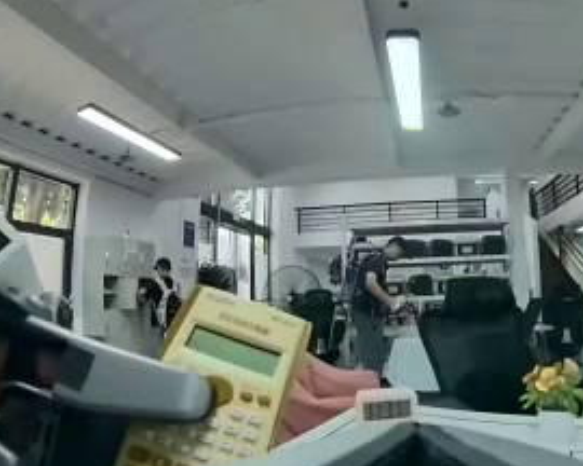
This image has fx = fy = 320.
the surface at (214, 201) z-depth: 5.6 meters
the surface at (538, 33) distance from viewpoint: 1.7 meters
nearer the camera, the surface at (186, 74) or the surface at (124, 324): the surface at (186, 74)
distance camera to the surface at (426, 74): 2.5 meters
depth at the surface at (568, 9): 1.4 meters
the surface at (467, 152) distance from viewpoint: 3.6 meters
